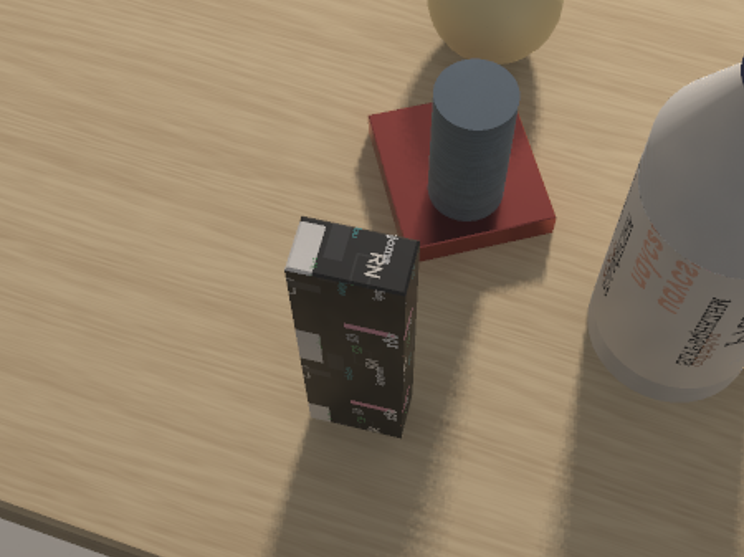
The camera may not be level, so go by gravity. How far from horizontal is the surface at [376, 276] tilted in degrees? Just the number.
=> 1
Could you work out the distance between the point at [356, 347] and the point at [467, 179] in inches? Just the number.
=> 3.7
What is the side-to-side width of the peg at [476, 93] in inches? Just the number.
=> 1.2
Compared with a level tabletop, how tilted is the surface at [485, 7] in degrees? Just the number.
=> 50
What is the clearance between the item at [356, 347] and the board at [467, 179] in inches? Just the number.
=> 2.0
